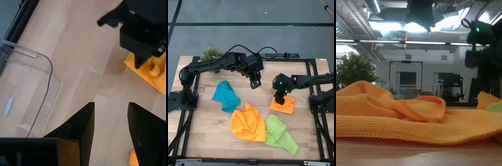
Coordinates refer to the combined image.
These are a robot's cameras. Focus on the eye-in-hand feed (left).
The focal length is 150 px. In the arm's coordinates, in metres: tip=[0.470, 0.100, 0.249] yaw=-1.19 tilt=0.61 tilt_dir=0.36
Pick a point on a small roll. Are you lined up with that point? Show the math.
Small roll: pixel (153, 69)
Spot straight below the gripper: (101, 120)
Gap right in the image ≈ 0.119 m
Gap up in the image ≈ 0.113 m
Image right, in the arm's axes = (cos(yaw), sin(yaw)) = (cos(-1.19), sin(-1.19)) = (0.372, -0.928)
Image up, in the arm's axes = (-sin(yaw), cos(yaw)) = (0.928, 0.372)
Move = gap right × image right + gap up × image up = 0.119 × (0.372, -0.928) + 0.113 × (0.928, 0.372) = (0.149, -0.068) m
Goal = tip + move = (0.470, 0.100) + (0.149, -0.068) = (0.619, 0.032) m
Distance to move = √(0.149² + (-0.068)²) = 0.164 m
Lined up (within 0.02 m)? 0.164 ≥ 0.02, so no
